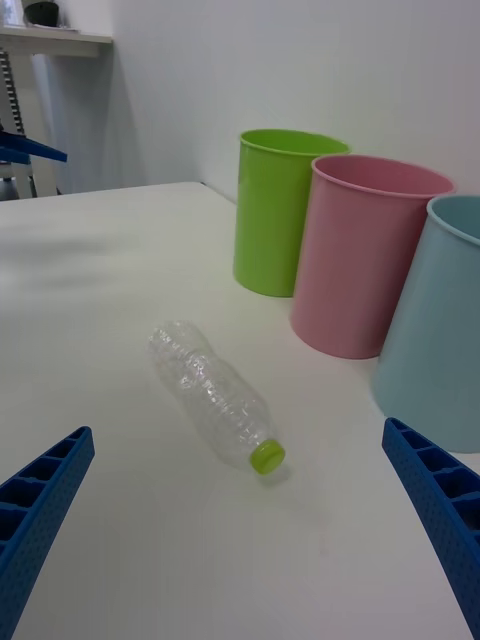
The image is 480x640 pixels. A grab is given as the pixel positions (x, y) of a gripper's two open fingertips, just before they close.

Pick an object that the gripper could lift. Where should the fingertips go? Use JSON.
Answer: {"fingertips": [[179, 409], [253, 385]]}

